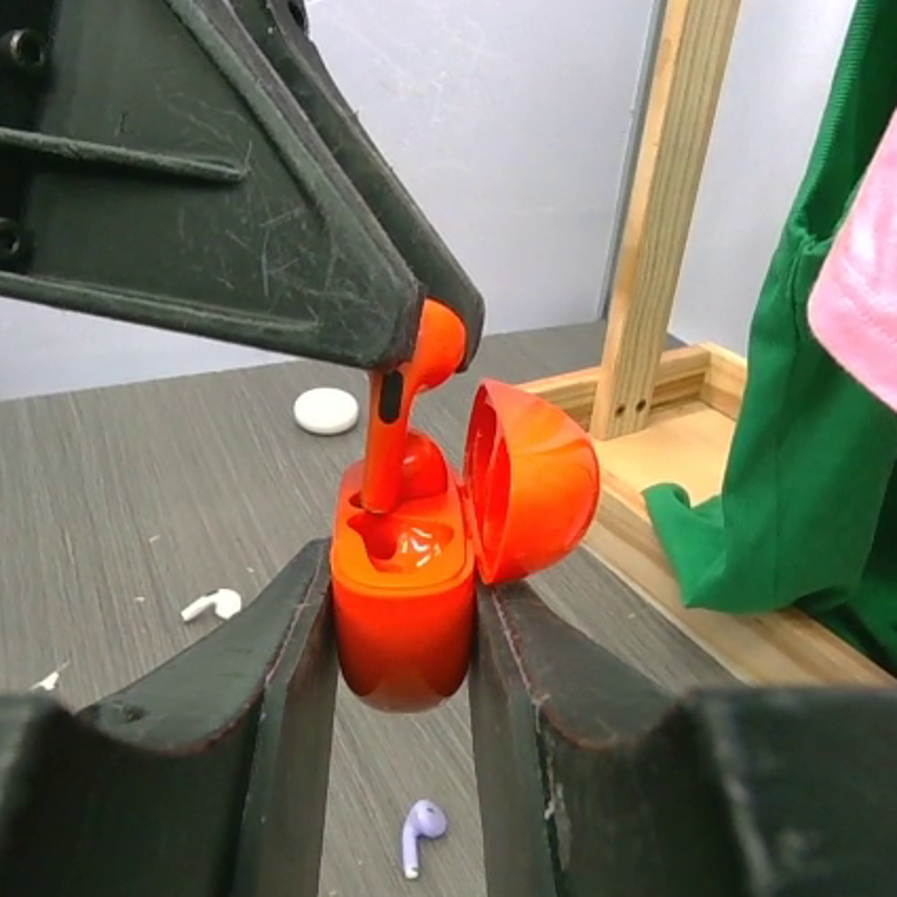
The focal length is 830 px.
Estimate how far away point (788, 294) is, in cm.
32.1
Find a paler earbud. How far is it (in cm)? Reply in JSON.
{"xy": [423, 822], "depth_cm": 35.1}
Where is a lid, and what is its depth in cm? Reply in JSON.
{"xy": [532, 467], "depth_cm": 11.0}
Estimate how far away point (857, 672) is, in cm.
38.1
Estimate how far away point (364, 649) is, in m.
0.11
